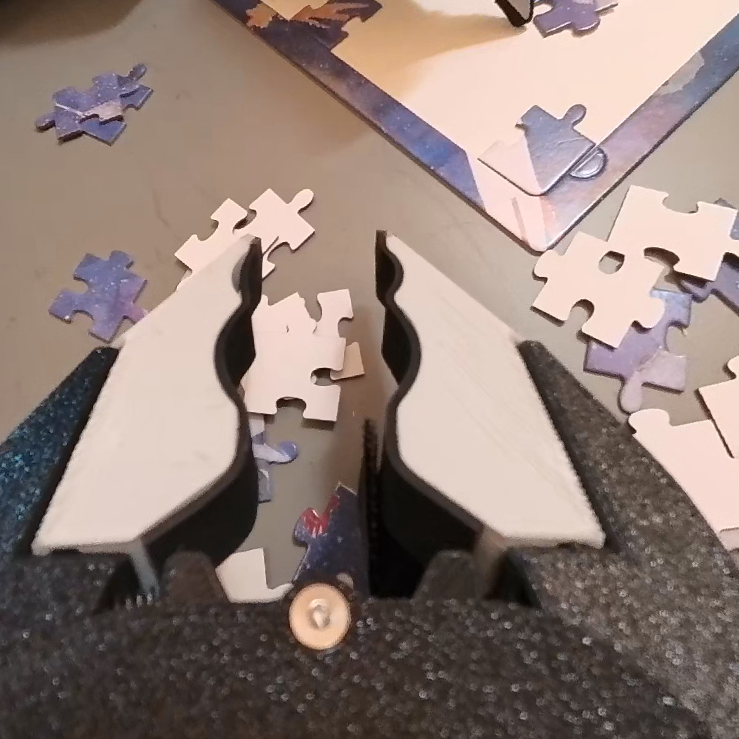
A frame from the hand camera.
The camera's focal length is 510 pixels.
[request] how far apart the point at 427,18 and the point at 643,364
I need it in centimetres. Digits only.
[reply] 16.1
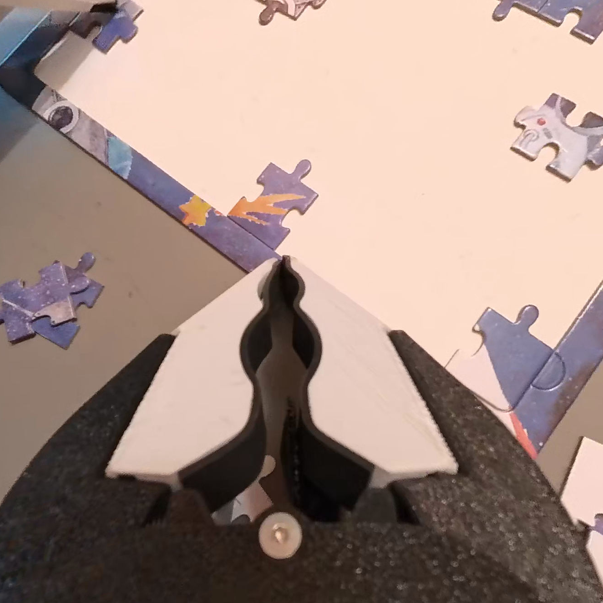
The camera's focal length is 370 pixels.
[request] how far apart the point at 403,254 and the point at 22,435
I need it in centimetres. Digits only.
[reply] 17.7
